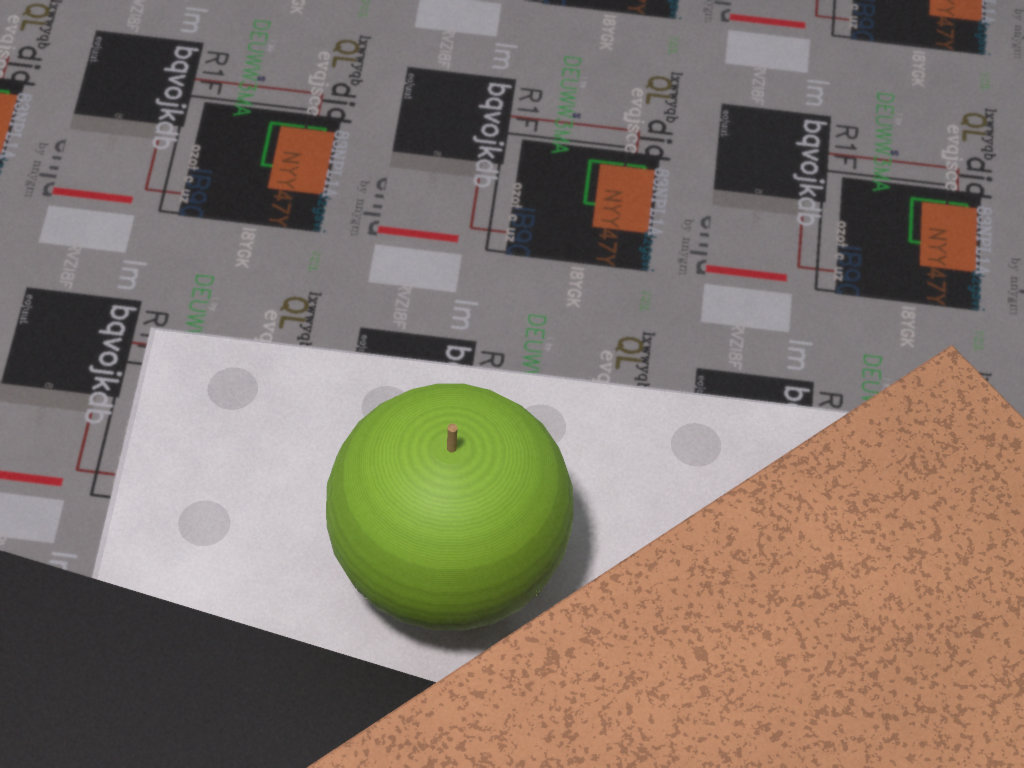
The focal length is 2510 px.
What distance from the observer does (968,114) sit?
156.3 cm

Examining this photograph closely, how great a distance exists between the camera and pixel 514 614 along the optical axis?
686 mm

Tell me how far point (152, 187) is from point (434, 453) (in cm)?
90.0

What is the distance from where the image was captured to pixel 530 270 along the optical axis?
1488mm

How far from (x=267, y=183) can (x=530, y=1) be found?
0.714 feet

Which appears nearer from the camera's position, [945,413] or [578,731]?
[578,731]

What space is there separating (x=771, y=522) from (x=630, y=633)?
0.047m

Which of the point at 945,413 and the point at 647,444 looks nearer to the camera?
the point at 945,413

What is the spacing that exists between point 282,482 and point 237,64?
892 mm

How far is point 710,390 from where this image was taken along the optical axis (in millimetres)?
1448

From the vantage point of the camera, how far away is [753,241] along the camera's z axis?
1505 mm

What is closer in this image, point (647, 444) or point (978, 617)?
point (978, 617)

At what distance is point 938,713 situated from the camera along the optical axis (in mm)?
589

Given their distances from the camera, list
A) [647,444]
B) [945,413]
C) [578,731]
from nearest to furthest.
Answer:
[578,731]
[945,413]
[647,444]

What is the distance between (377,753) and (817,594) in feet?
0.371

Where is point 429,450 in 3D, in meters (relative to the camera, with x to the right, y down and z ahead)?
(-0.021, 0.017, 0.642)

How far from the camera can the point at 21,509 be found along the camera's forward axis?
1389 mm

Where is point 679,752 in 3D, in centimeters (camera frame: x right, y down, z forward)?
(3.9, 8.5, 58.2)

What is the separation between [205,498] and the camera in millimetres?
702

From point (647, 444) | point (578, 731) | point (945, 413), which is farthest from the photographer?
point (647, 444)

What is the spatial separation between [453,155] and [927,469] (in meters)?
0.931

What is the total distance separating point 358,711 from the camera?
0.666 meters

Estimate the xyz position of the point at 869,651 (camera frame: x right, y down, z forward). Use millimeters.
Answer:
(85, 64, 597)
